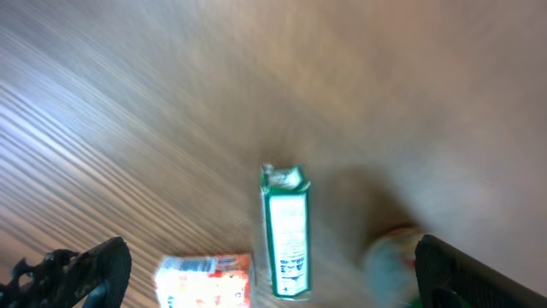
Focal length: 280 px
Q1. Give the along-axis distance from the fingertip plane to the green packet at x=284, y=182. Use cm.
A1. about 6.4 cm

Q2. Could you tell me how far to the left or right the green packet at x=284, y=182 is from the fingers, in cm?
A2. 0.6 cm to the right

